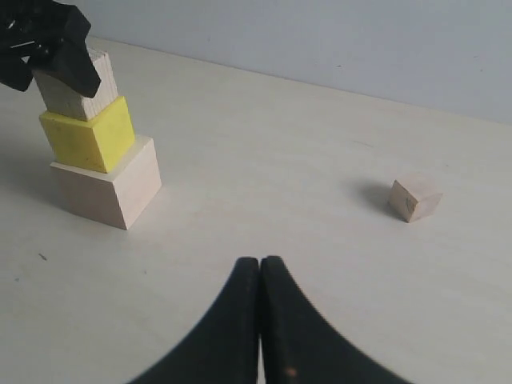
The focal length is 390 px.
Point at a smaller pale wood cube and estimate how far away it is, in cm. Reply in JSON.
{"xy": [414, 198], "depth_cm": 45.7}
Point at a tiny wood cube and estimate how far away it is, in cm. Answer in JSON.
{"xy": [62, 102], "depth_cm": 37.6}
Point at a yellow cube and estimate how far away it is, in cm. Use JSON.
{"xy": [93, 144], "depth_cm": 39.2}
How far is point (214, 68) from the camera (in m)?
0.758
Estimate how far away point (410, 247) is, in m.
0.456
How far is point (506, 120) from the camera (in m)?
0.628
